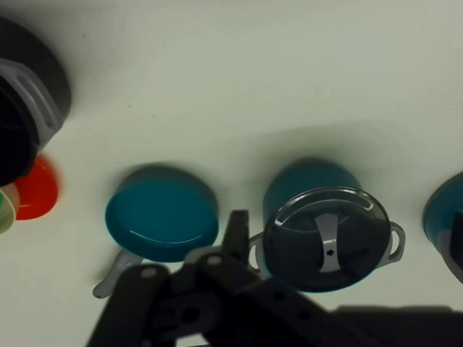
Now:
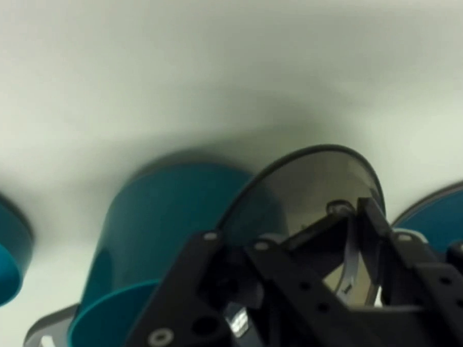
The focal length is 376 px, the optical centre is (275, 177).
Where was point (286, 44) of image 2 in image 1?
[361, 97]
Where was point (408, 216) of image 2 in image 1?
[437, 194]
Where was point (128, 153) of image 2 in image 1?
[276, 160]
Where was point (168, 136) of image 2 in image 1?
[298, 149]
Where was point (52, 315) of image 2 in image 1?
[254, 236]
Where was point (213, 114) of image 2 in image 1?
[322, 135]
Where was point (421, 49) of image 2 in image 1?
[431, 94]
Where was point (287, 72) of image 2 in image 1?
[362, 111]
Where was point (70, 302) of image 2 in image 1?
hidden
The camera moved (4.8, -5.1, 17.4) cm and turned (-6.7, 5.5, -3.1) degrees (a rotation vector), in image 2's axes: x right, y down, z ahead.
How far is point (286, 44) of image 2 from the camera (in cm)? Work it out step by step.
In image 1: (361, 97)
Lens distortion: small
Without the rotation = (361, 97) rotated by (6.7, -5.5, 3.1) degrees = (331, 55)
Parallax in x = 331 - 286 = 45 px
Pixels from centre = 331 - 275 = 56 px
Depth = (focal length * move right - pixels from centre * move ahead) / parallax = (376 * 4.8 - 56 * 17.4) / 45 = (1804.8 - 974.4) / 45 = 830.4 / 45 = 18.5 cm
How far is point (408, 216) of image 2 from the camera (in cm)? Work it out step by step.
In image 1: (437, 194)
Lens distortion: small
Without the rotation = (437, 194) rotated by (6.7, -5.5, 3.1) degrees = (396, 158)
Parallax in y = 158 - 216 = -58 px
Pixels from centre = 158 - 177 = -19 px
Depth = (focal length * move down - pixels from centre * move ahead) / parallax = (376 * (-5.1) - (-19) * 17.4) / (-58) = (-1917.6 - (-330.6)) / (-58) = -1587 / (-58) = 27.4 cm
